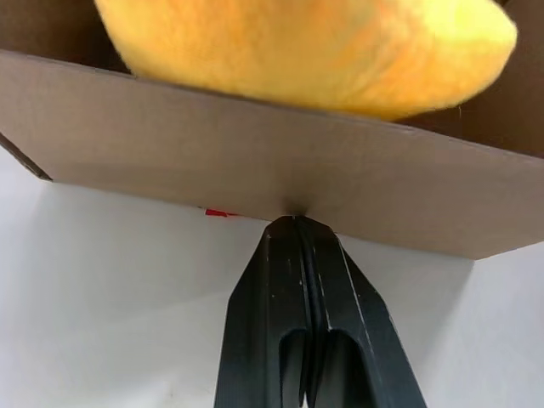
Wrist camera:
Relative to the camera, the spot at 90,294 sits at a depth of 10 centimetres.
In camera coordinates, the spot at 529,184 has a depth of 7 centimetres.
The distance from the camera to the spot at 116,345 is 10 centimetres.
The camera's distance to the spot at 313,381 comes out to 6 centimetres.
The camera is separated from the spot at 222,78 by 6 centimetres.
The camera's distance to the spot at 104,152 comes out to 8 centimetres.
